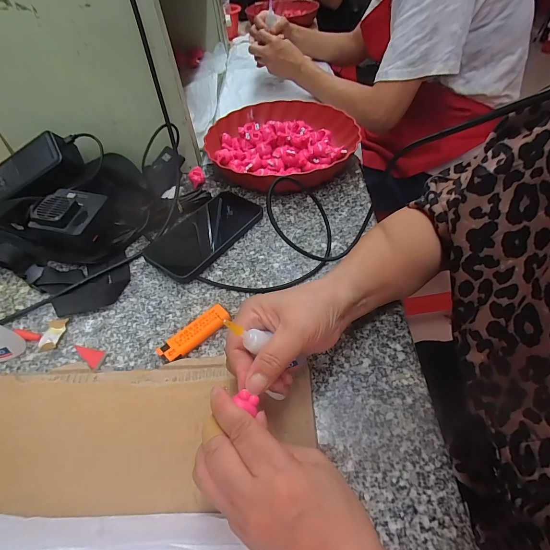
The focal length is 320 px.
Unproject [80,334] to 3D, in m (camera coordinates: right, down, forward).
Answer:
(-0.215, 0.066, 0.355)

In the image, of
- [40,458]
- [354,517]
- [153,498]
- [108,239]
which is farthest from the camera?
[108,239]

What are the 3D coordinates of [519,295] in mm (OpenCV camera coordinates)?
(197, 17, 259)

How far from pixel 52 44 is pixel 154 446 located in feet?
1.629

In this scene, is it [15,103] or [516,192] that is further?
[15,103]

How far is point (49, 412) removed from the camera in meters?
0.292

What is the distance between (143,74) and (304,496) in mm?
516

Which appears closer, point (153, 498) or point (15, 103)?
point (153, 498)

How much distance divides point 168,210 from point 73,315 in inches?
7.16

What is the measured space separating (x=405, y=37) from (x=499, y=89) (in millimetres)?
234

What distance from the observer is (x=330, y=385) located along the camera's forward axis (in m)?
0.303

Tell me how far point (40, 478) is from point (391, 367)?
0.312 metres

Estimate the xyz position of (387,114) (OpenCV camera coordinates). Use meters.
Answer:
(0.213, -0.303, 0.607)

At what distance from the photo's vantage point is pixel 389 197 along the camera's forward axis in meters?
0.826

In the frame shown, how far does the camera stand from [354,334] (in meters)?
0.335

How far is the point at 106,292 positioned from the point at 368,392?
30.4 cm

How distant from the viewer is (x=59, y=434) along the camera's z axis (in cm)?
27.8

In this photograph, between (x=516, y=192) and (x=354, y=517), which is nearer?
(x=354, y=517)

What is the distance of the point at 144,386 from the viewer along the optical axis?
30.2 centimetres

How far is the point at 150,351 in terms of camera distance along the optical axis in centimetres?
33.7

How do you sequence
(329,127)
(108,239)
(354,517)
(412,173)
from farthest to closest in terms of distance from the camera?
(412,173), (329,127), (108,239), (354,517)

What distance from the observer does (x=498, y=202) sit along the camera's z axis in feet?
0.915

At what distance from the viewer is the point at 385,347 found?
32.5 cm
